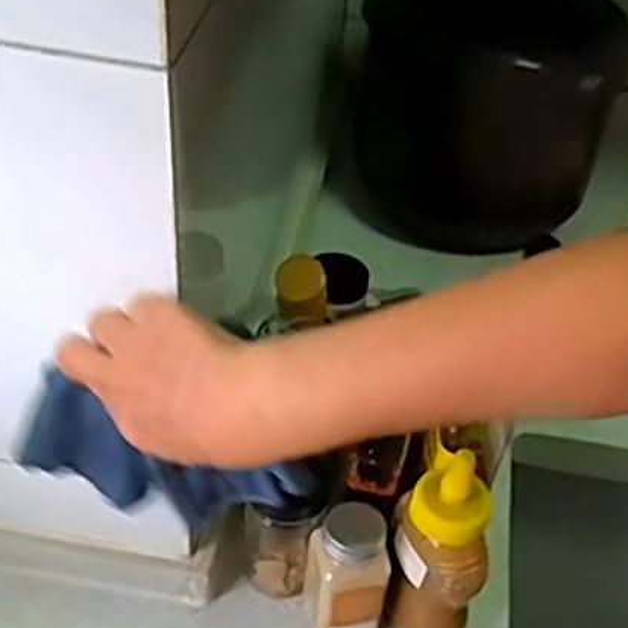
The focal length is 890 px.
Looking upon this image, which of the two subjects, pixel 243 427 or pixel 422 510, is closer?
pixel 243 427

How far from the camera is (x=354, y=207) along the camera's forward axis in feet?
3.51

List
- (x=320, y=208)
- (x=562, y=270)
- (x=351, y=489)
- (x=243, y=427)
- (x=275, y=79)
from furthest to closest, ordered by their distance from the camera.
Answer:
1. (x=320, y=208)
2. (x=275, y=79)
3. (x=351, y=489)
4. (x=243, y=427)
5. (x=562, y=270)

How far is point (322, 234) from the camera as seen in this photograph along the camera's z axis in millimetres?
1057

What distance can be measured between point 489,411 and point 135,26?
0.23 meters

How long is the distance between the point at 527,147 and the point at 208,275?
0.36 meters

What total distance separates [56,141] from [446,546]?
1.119ft

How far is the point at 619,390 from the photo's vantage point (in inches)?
14.53

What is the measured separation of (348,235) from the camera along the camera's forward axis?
104.5 centimetres

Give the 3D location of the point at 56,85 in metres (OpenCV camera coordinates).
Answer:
(-0.118, -0.104, 0.426)

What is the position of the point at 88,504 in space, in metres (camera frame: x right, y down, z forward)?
(-0.167, 0.141, 0.655)

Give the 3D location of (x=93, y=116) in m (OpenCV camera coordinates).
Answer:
(-0.103, -0.091, 0.432)

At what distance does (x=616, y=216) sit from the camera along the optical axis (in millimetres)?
1050

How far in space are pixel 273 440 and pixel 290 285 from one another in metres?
0.18

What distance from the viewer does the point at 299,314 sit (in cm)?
58.7

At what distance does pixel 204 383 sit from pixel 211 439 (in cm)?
2.8

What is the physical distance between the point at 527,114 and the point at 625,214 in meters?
0.21

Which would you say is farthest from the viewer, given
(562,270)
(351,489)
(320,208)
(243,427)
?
(320,208)

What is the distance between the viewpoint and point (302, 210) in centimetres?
105.7

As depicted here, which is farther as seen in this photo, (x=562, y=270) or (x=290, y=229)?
(x=290, y=229)

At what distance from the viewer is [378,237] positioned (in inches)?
40.87

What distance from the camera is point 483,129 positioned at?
0.94 metres
